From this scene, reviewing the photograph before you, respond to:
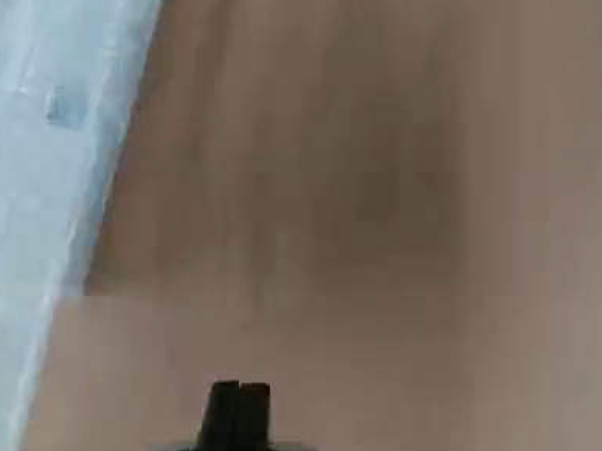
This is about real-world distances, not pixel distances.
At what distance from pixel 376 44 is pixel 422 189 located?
0.246ft

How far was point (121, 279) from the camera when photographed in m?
0.35

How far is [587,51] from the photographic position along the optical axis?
25.3 cm

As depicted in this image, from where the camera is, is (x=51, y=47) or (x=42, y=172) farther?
(x=42, y=172)

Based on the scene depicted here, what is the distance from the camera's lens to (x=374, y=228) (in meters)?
0.29

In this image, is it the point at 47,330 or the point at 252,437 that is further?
the point at 47,330

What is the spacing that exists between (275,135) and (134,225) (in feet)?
0.33

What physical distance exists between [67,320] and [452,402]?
22.8 cm

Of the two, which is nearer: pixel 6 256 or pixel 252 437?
pixel 252 437

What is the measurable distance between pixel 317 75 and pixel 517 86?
95 millimetres

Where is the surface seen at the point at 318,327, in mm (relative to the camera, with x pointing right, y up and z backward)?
(8, -50, -297)

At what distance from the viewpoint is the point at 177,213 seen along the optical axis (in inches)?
13.03

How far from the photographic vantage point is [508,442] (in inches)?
10.27

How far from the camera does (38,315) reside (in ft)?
1.09

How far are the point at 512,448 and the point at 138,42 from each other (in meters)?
0.28

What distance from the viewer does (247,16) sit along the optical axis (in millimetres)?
317

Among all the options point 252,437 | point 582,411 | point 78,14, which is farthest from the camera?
point 78,14

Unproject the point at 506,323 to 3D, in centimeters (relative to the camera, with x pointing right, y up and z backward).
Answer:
(8.8, -4.2, -26.3)

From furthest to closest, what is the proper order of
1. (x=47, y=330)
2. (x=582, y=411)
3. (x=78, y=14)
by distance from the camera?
(x=47, y=330) → (x=78, y=14) → (x=582, y=411)

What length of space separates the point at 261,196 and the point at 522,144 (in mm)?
128

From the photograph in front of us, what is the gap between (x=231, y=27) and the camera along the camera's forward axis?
1.051 feet

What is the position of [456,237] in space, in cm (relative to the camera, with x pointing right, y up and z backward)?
(6.9, -0.5, -27.2)

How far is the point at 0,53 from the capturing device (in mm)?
268
